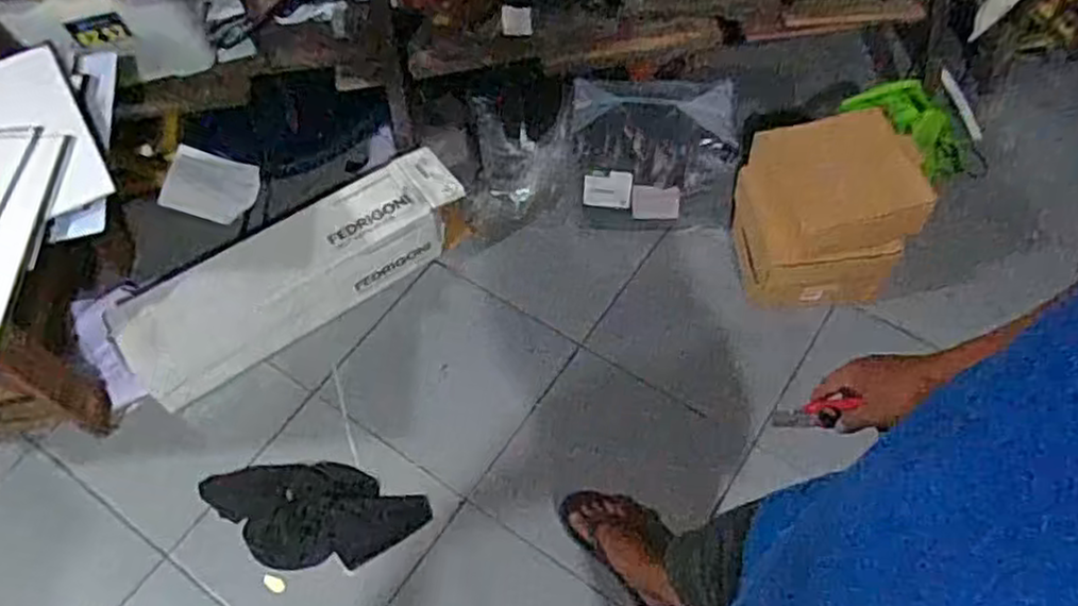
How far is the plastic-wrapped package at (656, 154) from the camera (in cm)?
172.3
